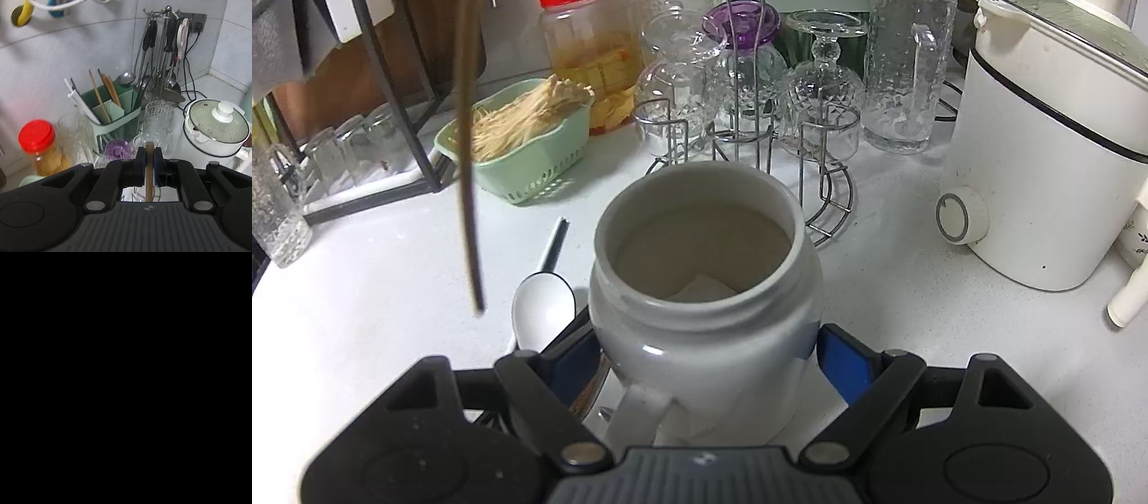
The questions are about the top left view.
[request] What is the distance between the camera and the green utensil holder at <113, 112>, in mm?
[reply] That's 476 mm.
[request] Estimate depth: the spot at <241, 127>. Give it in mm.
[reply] Depth: 382 mm.
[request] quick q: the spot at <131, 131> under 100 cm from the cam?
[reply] Yes.
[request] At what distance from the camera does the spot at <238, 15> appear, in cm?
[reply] About 65.8 cm.
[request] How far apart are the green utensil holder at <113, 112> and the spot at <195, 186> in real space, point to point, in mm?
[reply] About 412 mm, straight-line.
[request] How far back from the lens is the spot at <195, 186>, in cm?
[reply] 7.4 cm.
